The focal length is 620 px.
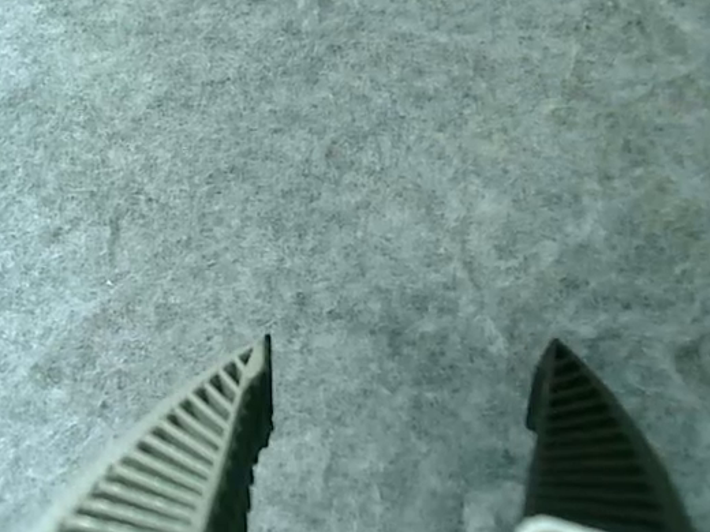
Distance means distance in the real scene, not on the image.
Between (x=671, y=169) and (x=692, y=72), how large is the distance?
0.03 metres

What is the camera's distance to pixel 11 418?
7.47 inches

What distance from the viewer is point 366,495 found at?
0.17 m

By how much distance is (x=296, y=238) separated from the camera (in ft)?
0.63

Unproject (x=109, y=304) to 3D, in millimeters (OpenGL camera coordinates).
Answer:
(-78, -12, -195)

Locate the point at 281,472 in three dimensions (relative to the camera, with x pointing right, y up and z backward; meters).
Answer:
(-0.021, -0.059, -0.176)

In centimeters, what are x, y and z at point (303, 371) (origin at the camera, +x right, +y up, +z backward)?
(-1.5, -3.2, -18.2)

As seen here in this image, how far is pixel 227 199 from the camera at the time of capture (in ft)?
0.65

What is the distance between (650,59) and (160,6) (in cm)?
16.3

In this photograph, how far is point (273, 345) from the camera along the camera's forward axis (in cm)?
18.5

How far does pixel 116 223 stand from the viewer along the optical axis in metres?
0.20

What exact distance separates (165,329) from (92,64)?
101mm

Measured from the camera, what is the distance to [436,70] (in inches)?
7.76

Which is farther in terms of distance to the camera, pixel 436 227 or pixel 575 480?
pixel 436 227

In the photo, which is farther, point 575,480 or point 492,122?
point 492,122

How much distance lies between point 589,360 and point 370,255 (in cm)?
6.9

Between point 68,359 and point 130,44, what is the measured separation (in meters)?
0.11

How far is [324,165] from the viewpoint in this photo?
0.20 metres

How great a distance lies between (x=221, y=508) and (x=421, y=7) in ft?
0.55

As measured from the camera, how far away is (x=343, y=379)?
0.18m

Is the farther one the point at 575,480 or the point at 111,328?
the point at 111,328
